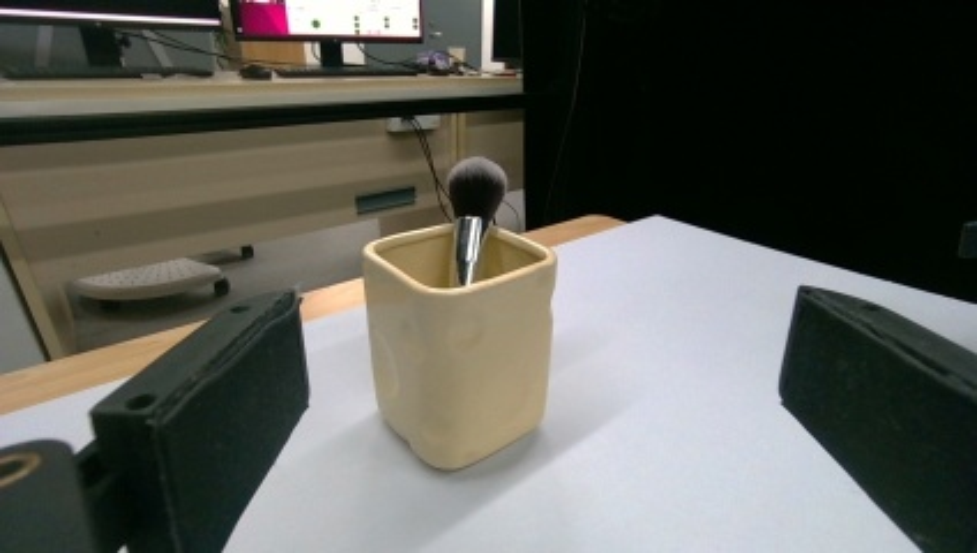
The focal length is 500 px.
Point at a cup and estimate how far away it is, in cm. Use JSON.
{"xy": [459, 339], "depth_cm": 22.4}
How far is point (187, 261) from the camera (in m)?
1.778
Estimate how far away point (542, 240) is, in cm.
64.4
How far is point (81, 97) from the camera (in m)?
1.040
